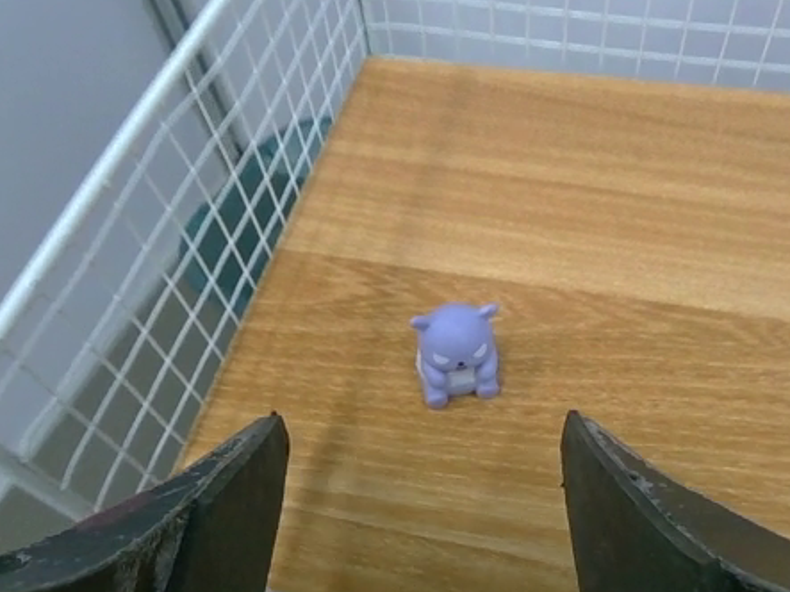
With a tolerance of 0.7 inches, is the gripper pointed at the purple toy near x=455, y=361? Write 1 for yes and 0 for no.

1

